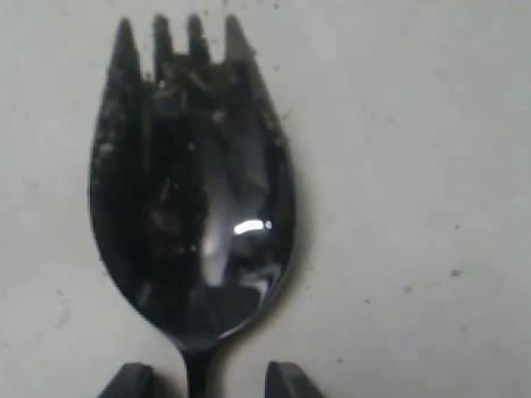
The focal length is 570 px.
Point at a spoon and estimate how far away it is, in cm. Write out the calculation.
Position in the image: (192, 217)
Edges: (117, 287), (287, 276)
Size in pixels = √((287 - 117)² + (287 - 276)²) = 170 px
Actual size ≈ 3.3 cm
Depth = focal length × actual size / size in pixels = 570 × 3.3 / 170 = 11.1 cm
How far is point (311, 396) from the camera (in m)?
0.099
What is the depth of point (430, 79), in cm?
10.1
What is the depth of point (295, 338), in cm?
11.9
